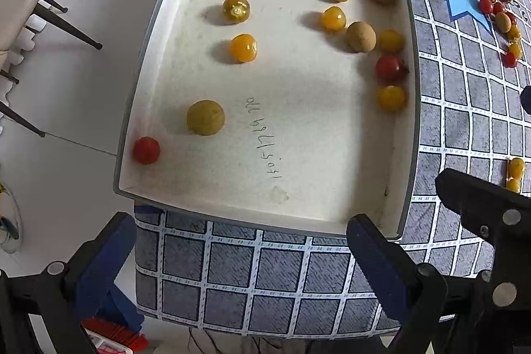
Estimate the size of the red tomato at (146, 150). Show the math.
Actual size ≈ 2.1 cm
Edges: (146, 136), (146, 164)
Size in the image = 164 − 136 = 28 px
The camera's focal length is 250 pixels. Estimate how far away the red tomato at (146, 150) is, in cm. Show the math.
Distance = focal length × actual size ÷ size in the image = 250 × 2.1 ÷ 28 = 18.8 cm
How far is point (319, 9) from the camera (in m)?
0.193
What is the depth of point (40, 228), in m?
0.821
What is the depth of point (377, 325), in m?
0.160
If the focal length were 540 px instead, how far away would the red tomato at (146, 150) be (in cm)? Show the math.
Distance = focal length × actual size ÷ size in the image = 540 × 2.1 ÷ 28 = 40.5 cm
